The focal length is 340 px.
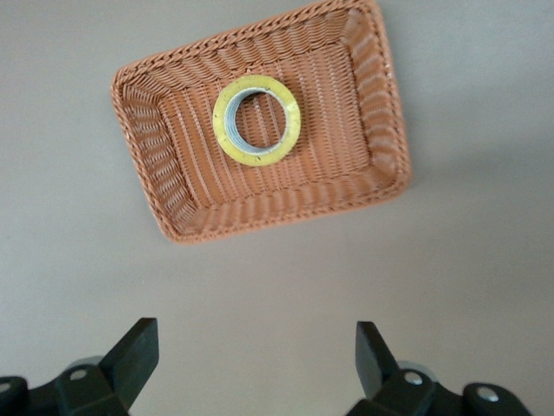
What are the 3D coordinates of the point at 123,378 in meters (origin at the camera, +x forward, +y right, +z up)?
(0.117, -0.054, -0.060)

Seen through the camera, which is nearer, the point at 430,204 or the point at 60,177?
the point at 430,204

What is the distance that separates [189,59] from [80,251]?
14.65 inches

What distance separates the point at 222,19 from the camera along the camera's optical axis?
451 millimetres

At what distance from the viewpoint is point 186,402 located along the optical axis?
0.630m

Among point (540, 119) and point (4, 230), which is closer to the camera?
point (540, 119)

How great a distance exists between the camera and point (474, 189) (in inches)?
18.60

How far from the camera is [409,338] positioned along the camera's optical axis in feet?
1.785

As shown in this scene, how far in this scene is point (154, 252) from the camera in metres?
0.554

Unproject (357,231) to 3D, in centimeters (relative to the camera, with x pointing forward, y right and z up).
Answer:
(50.7, 12.1, -3.5)

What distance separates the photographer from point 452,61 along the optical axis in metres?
0.434

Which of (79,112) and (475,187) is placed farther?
(79,112)

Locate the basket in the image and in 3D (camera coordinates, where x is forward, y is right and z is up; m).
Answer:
[363, 130], at (0.466, 0.120, 0.108)

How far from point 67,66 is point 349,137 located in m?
0.419

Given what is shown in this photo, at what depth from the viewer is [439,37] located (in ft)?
1.406

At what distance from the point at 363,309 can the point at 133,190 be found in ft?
1.353

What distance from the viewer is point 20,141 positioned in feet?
1.730

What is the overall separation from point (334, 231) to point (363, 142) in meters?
0.137
